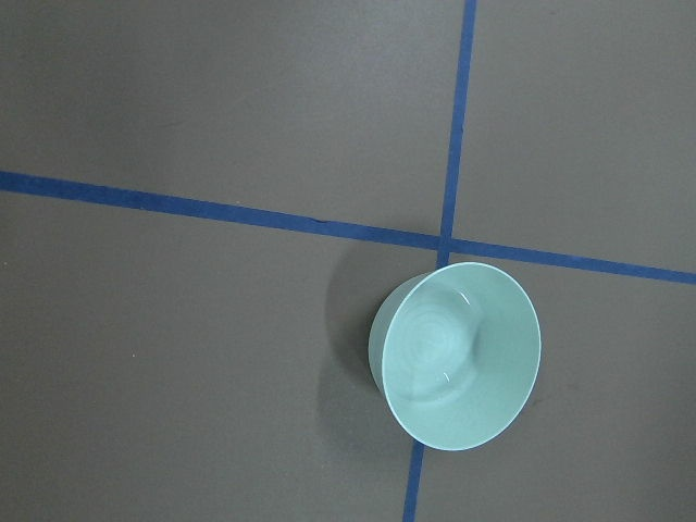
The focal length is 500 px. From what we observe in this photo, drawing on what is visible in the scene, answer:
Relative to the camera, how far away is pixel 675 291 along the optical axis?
44.9 centimetres

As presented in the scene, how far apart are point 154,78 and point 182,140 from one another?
36 mm

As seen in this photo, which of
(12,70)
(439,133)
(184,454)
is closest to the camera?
(12,70)

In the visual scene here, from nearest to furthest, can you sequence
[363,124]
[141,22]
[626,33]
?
[141,22] → [363,124] → [626,33]

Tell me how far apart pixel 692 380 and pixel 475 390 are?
256 millimetres

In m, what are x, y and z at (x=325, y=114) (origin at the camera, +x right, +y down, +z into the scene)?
(-0.014, -0.094, 0.319)

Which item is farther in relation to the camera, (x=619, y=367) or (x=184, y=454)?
(x=619, y=367)

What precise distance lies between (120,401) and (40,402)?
3.9cm

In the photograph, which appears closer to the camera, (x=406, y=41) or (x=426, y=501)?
(x=406, y=41)

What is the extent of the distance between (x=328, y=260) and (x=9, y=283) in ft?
0.58

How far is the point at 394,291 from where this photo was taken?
33.1 centimetres

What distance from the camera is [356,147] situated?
0.33 m

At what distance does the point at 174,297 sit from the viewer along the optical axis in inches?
11.52

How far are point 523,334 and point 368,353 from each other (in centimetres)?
10.6

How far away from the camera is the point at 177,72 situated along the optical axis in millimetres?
285

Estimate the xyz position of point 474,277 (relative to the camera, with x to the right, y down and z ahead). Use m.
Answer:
(0.083, 0.010, 0.331)

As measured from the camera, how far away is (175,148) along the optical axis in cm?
28.8

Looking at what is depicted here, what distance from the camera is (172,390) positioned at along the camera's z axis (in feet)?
0.97

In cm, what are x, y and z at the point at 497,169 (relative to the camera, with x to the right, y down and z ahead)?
(10.9, -6.9, 37.0)

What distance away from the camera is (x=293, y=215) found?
31.5cm

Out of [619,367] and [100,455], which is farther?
[619,367]

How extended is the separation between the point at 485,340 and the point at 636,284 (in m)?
0.17

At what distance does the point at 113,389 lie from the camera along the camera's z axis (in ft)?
0.93
